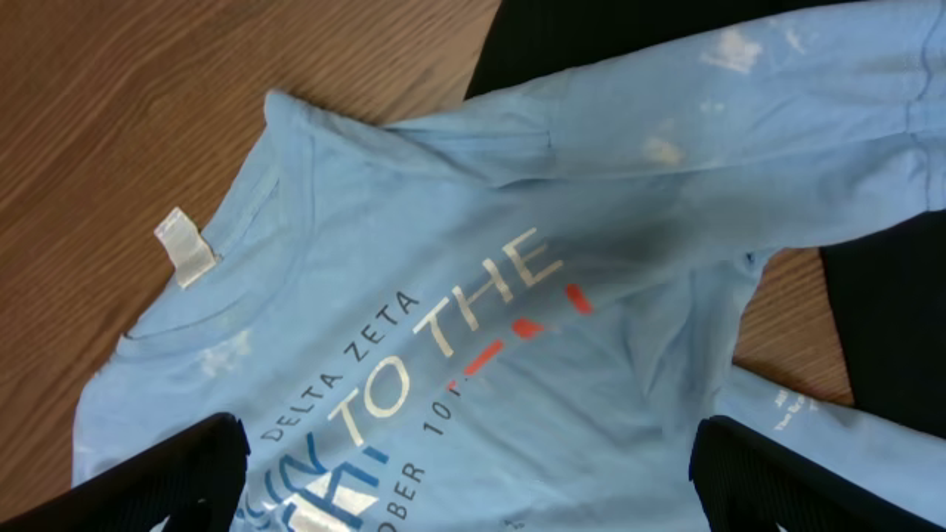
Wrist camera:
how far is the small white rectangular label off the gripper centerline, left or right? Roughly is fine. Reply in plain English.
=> Looks like 7 inches to the left.
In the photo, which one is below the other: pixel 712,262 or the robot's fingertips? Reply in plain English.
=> In the photo, the robot's fingertips are below pixel 712,262.
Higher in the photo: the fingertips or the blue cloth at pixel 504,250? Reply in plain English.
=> The blue cloth at pixel 504,250 is higher in the photo.
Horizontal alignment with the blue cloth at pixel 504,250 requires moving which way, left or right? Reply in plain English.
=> Pretty sure it's right.
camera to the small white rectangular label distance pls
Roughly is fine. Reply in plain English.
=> It's roughly 12 inches from the lens.
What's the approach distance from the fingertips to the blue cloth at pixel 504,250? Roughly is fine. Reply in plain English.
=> Something like 7 inches.
